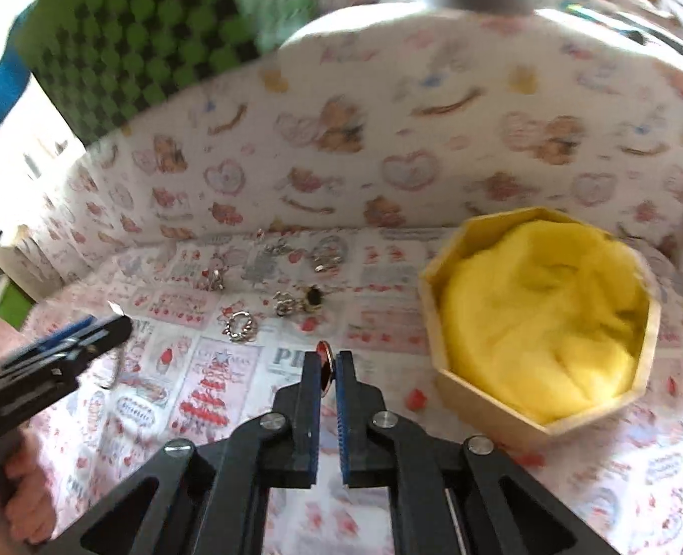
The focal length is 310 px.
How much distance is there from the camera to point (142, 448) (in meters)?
0.155

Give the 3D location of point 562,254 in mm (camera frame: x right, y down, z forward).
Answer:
(126, -13, 142)

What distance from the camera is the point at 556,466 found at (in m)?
0.100

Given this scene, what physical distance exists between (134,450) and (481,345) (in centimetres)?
22.9

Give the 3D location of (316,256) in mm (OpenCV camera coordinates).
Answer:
(-18, -15, 224)

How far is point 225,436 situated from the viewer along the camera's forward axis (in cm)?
15.6

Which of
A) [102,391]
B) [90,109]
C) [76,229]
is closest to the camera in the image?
[90,109]

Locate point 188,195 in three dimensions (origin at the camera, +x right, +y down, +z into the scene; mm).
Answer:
(-128, -69, 230)

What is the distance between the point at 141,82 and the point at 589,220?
307 millimetres

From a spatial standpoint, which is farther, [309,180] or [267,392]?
[309,180]

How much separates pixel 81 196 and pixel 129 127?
0.506 ft

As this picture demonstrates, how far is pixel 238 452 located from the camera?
62 mm

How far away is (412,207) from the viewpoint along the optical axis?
205 mm

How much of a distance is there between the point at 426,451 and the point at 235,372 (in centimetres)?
14.9

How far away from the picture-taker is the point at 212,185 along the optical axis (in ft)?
0.717

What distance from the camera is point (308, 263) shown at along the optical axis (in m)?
0.223

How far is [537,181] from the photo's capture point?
0.162 metres

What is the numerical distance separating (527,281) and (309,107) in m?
0.157

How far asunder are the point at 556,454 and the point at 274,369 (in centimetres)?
16.6

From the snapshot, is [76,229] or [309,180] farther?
[76,229]

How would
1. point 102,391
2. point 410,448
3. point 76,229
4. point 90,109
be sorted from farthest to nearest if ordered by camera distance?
point 76,229, point 102,391, point 90,109, point 410,448

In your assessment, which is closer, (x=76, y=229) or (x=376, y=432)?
(x=376, y=432)

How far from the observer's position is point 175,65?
4.53 inches
